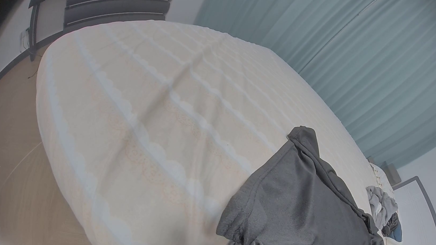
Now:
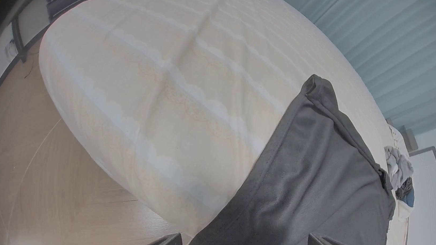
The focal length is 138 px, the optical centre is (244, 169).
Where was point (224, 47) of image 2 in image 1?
[196, 102]
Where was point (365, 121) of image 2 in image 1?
[345, 165]
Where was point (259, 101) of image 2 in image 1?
[223, 161]
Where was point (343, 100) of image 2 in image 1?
[322, 148]
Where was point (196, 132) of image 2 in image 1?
[149, 195]
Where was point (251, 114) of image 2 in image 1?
[211, 176]
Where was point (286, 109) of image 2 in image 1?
[253, 167]
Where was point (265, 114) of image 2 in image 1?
[228, 175]
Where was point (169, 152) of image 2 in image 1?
[121, 213]
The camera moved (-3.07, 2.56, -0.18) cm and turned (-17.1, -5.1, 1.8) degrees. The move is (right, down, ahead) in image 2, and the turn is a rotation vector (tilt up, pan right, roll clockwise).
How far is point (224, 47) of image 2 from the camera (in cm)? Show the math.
In image 1: (196, 102)
Lens distortion: too large to triangulate
Depth by eye ≈ 15.5 cm
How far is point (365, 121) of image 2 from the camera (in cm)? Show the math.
In image 1: (345, 165)
Lens distortion: too large to triangulate
Depth by eye ≈ 39.5 cm
